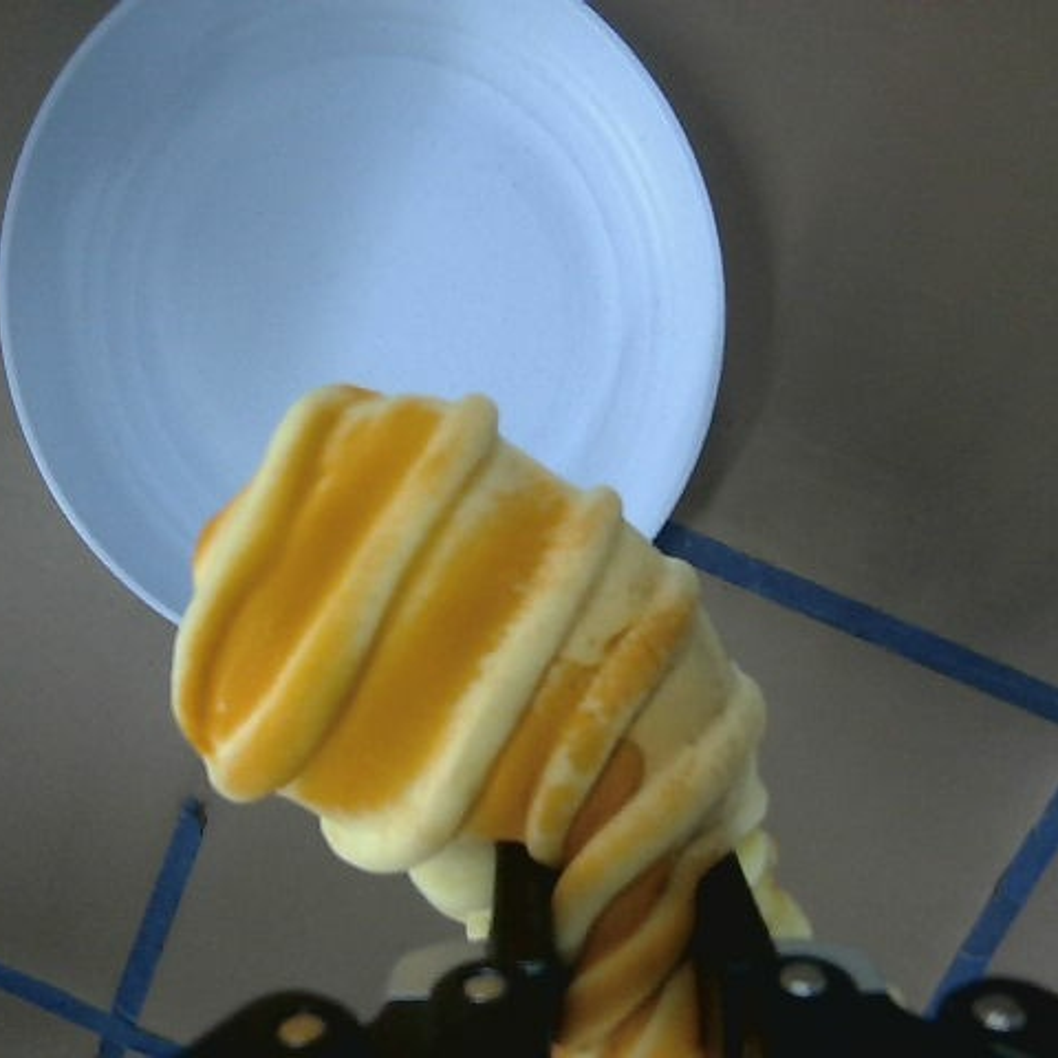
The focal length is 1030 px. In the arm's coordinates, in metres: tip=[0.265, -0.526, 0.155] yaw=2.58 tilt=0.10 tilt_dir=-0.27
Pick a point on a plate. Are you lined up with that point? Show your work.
Plate: at (276, 199)
Going straight down, the gripper lands at: (613, 898)
Offset right in the image: about -0.098 m
Offset up in the image: about 0.133 m
Image right, in the arm's axes = (cos(yaw), sin(yaw)) = (cos(2.58), sin(2.58)) = (-0.846, 0.533)
Image up, in the arm's axes = (-sin(yaw), cos(yaw)) = (-0.533, -0.846)
Move = offset right * image right + offset up * image up = -0.098 * (-0.846, 0.533) + 0.133 * (-0.533, -0.846) = (0.012, -0.165) m
Target = tip + move = (0.265, -0.526) + (0.012, -0.165) = (0.277, -0.691) m
Length of the move = sqrt(0.012^2 + (-0.165)^2) = 0.165 m
Lined up (within 0.02 m)? 0.165 >= 0.02, so no
